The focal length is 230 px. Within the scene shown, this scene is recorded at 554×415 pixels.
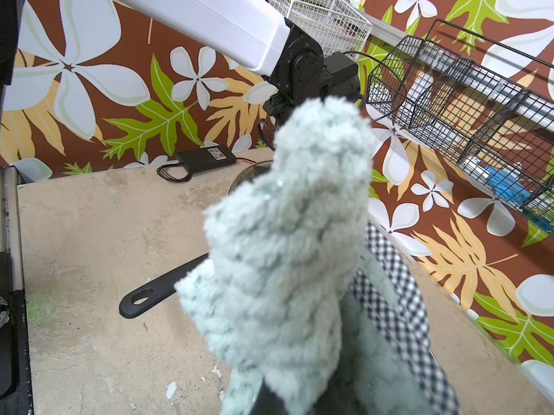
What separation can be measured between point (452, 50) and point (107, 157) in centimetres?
80.9

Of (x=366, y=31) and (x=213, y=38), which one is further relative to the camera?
(x=366, y=31)

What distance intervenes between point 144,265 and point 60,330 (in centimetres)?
12.6

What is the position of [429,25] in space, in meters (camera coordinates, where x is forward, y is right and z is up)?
(0.484, 0.336, 0.372)

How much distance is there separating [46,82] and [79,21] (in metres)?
0.119

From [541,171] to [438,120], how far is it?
20.5cm

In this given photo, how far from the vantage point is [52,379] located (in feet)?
1.024

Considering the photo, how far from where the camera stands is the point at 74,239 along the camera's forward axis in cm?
43.7

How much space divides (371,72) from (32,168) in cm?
79.2

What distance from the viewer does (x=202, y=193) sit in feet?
1.913

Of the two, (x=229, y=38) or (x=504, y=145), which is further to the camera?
(x=504, y=145)

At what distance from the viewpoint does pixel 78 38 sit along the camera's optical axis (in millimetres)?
425

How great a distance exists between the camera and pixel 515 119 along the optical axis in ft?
1.342

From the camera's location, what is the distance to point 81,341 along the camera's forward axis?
1.127ft

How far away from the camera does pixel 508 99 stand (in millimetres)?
390

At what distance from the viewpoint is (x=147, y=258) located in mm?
444

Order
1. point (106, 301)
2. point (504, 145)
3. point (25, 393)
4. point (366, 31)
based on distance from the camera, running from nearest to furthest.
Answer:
1. point (25, 393)
2. point (106, 301)
3. point (504, 145)
4. point (366, 31)

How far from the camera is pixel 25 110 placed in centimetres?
45.5

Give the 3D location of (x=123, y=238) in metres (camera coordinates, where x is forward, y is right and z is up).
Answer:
(0.458, -0.285, -0.055)

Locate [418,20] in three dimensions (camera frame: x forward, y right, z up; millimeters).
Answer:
(500, 319, 393)

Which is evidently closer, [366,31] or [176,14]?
[176,14]

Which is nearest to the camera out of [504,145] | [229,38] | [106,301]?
[229,38]

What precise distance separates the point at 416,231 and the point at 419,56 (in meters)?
0.401
